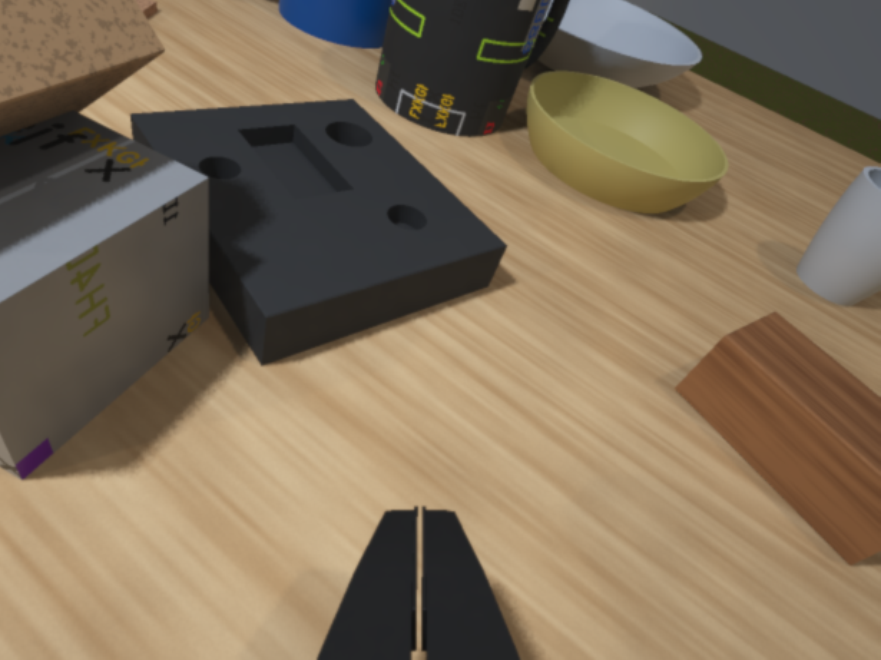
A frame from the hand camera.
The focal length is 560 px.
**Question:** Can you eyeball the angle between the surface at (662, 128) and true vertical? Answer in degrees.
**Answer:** 21°

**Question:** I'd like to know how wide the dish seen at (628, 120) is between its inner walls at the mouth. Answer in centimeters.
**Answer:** 12.0 centimetres

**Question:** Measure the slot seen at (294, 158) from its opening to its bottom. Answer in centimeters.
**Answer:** 0.9 centimetres

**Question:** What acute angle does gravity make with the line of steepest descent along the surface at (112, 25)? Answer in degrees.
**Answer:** 43°

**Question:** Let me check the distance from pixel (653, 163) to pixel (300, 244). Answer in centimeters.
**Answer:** 26.6 centimetres

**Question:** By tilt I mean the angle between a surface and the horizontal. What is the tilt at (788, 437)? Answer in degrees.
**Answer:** 90°

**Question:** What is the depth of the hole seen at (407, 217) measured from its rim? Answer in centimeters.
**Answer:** 0.9 centimetres

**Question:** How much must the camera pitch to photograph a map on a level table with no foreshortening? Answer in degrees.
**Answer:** 46°

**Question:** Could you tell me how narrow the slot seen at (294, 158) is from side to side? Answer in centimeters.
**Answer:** 2.6 centimetres

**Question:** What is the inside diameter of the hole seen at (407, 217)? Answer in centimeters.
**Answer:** 1.6 centimetres

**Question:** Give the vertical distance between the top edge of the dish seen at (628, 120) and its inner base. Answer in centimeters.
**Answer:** 2.5 centimetres

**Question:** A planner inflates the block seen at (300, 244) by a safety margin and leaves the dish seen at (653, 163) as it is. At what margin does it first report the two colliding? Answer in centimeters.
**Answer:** 9.4 centimetres

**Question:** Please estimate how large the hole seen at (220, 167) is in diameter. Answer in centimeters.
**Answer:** 1.5 centimetres

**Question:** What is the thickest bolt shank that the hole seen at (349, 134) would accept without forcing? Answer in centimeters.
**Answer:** 2.1 centimetres

